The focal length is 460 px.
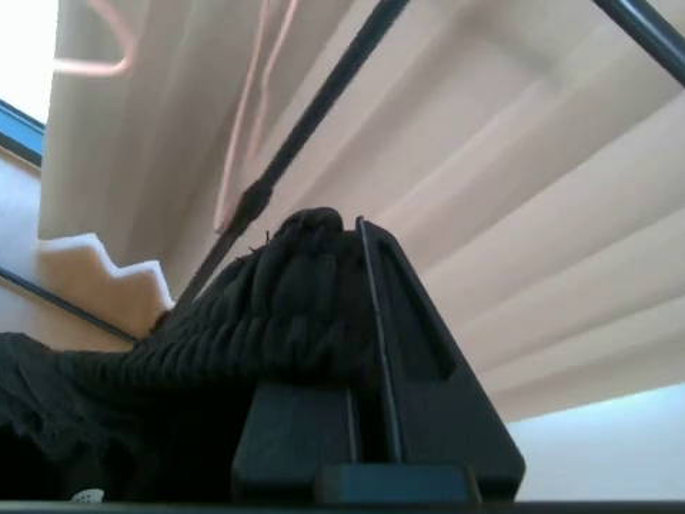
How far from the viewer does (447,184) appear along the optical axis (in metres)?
0.772

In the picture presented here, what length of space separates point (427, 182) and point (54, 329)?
0.939 metres

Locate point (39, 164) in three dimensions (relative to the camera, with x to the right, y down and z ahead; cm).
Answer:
(-83.8, -25.5, 121.2)

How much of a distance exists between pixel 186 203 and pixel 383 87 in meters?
0.549

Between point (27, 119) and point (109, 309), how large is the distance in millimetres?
574

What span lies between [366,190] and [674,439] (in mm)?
951

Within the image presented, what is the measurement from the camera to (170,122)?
833 millimetres

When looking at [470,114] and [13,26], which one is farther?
[13,26]

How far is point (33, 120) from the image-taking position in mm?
1198

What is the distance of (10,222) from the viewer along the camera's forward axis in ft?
3.675

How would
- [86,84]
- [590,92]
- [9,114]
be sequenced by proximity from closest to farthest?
[590,92] < [86,84] < [9,114]

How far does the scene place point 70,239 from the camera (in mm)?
1179

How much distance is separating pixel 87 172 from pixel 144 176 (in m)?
0.149

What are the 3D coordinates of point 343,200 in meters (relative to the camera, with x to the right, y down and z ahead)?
(0.000, -0.102, 0.843)

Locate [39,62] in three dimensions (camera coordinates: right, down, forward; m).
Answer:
(-0.750, -0.483, 1.082)

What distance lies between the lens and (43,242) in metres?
1.143

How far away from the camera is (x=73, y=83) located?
817mm

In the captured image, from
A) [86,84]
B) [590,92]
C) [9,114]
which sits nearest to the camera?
[590,92]

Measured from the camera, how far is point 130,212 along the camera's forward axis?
3.473 feet

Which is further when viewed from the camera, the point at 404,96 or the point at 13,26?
the point at 13,26

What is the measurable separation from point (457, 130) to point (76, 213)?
3.034ft

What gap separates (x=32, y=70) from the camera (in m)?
1.099
